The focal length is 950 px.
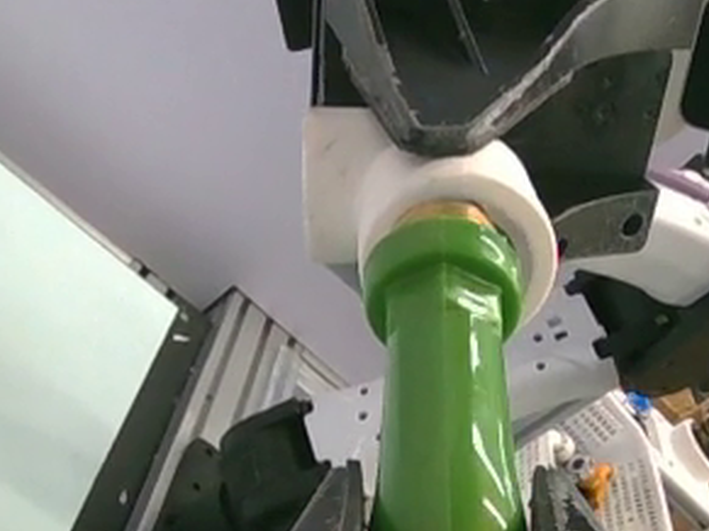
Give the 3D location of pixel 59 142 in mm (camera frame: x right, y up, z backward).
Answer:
(-252, 104, -874)

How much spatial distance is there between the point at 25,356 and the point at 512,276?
589 mm

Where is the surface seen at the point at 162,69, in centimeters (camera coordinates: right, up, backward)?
(-15.7, 16.0, -83.6)

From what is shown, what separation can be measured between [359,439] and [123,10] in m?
0.428

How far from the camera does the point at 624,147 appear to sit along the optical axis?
0.917ft

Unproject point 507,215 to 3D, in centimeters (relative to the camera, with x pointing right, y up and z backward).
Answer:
(2.9, 0.9, -17.6)

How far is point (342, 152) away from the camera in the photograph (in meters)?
0.202

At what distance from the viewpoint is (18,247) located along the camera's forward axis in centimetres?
76.7

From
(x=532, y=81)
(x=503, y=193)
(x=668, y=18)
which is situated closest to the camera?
(x=503, y=193)

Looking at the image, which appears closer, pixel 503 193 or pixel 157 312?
pixel 503 193

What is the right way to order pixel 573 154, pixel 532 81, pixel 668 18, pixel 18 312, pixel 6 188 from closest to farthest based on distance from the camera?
pixel 532 81
pixel 668 18
pixel 573 154
pixel 18 312
pixel 6 188

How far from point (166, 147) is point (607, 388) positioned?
471 millimetres

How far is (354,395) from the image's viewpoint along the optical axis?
60.2 cm

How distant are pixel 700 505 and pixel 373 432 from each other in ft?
3.486

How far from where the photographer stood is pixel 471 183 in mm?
174

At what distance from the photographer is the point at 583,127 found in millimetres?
274

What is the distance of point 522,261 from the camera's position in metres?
0.181

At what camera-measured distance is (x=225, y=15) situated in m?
0.811

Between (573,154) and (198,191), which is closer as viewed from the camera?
(573,154)

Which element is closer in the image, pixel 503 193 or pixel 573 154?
pixel 503 193

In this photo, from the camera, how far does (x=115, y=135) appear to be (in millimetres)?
867

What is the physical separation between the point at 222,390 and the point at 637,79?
612 mm

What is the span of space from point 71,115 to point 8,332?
23.6 cm
